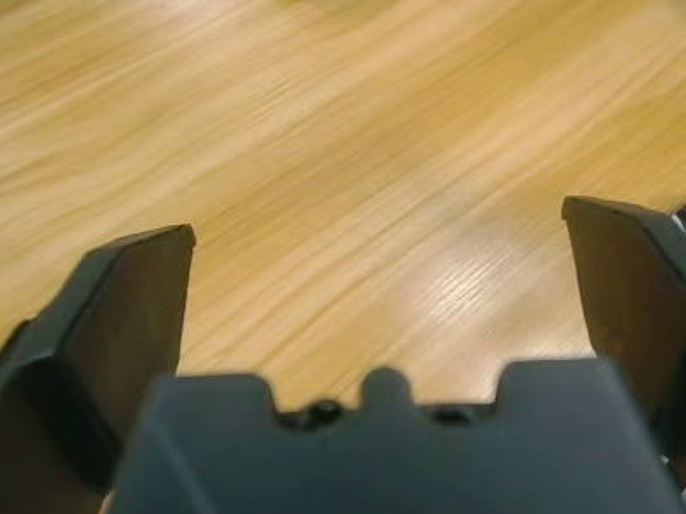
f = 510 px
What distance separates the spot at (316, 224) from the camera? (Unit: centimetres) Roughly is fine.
About 33 centimetres
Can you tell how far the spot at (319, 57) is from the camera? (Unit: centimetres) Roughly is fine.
About 37 centimetres
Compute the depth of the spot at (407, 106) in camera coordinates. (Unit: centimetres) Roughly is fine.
About 37 centimetres
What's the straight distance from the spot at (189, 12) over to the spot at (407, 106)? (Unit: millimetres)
About 167 millimetres
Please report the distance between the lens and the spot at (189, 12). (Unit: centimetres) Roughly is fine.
About 37 centimetres
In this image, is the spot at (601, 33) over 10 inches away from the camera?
Yes
